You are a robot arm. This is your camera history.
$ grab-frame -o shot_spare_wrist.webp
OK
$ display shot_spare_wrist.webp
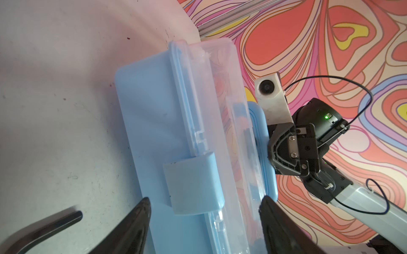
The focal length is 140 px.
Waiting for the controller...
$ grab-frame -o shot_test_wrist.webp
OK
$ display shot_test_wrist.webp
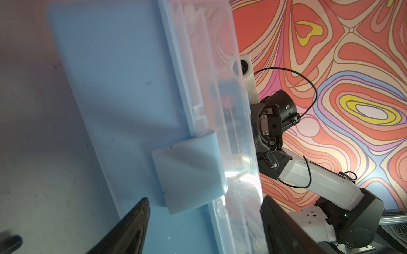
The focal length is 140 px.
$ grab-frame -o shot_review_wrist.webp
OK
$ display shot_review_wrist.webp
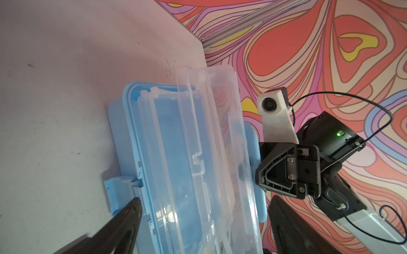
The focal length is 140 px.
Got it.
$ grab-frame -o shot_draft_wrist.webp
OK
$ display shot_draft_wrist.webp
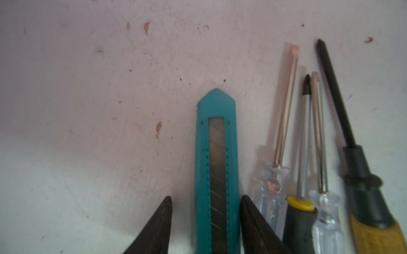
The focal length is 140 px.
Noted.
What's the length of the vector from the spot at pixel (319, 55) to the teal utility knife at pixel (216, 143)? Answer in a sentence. The distance separating the spot at pixel (319, 55) and the teal utility knife at pixel (216, 143) is roughly 8.5 centimetres.
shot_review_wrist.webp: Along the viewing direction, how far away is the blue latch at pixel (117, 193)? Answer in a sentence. From the lens, the blue latch at pixel (117, 193) is about 18.5 centimetres away.
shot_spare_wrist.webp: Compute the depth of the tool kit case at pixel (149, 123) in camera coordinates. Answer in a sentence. The tool kit case at pixel (149, 123) lies at roughly 13.7 centimetres from the camera.
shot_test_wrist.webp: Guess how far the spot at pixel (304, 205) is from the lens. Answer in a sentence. The distance from the camera to the spot at pixel (304, 205) comes out to 68.1 centimetres.
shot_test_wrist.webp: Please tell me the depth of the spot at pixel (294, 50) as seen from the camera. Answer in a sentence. The camera sees the spot at pixel (294, 50) at a depth of 58.0 centimetres.
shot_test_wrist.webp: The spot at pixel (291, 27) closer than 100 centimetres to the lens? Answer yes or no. yes
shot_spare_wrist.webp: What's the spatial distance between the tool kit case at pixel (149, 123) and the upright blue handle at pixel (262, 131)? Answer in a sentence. The vector from the tool kit case at pixel (149, 123) to the upright blue handle at pixel (262, 131) has a length of 12.2 centimetres.
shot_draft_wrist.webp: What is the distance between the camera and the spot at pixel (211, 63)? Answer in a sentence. Measured from the camera, the spot at pixel (211, 63) is 9.4 centimetres away.
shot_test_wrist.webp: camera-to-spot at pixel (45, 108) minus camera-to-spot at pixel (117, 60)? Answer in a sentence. With the spot at pixel (117, 60) set to zero depth, the spot at pixel (45, 108) sits at 3.7 centimetres.
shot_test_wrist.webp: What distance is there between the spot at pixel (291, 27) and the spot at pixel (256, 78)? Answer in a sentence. In the real scene, the spot at pixel (291, 27) and the spot at pixel (256, 78) are separated by 22.8 centimetres, point to point.
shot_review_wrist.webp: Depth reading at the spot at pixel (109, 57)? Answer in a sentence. The estimated depth of the spot at pixel (109, 57) from the camera is 23.7 centimetres.
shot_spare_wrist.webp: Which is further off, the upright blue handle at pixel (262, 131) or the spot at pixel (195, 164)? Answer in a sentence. In terms of distance to the camera, between the upright blue handle at pixel (262, 131) and the spot at pixel (195, 164) the larger belongs to the upright blue handle at pixel (262, 131).
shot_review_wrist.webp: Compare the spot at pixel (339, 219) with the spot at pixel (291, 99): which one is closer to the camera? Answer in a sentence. Between the spot at pixel (291, 99) and the spot at pixel (339, 219), the nearer to the camera turns out to be the spot at pixel (339, 219).
